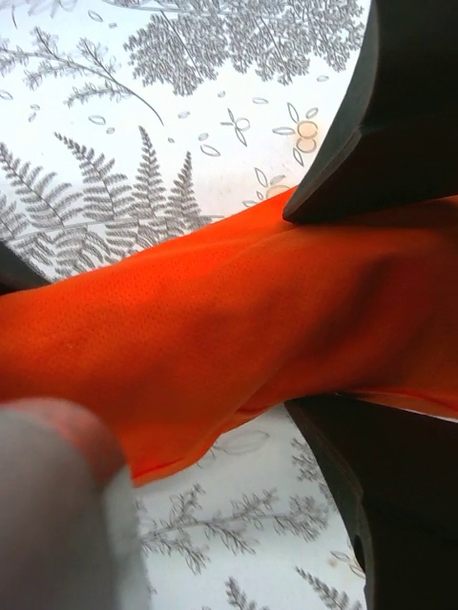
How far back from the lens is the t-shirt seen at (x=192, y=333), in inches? 4.0 inches
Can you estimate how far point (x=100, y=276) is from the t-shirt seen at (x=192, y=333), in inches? 1.2 inches
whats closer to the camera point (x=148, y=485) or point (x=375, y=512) point (x=375, y=512)
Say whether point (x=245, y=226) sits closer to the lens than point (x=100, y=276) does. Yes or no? no
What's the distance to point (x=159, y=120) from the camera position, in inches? 7.2 inches
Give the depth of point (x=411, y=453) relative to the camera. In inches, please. 3.5 inches
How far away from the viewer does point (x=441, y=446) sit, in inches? 3.6 inches
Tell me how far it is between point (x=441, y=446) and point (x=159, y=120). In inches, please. 7.1 inches
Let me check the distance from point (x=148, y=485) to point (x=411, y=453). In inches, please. 4.6 inches
